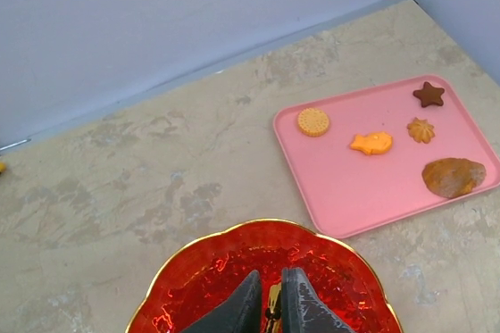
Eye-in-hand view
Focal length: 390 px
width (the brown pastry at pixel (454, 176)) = 2 inches
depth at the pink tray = 21 inches
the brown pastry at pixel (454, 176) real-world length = 4 inches
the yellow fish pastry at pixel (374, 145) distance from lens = 22 inches
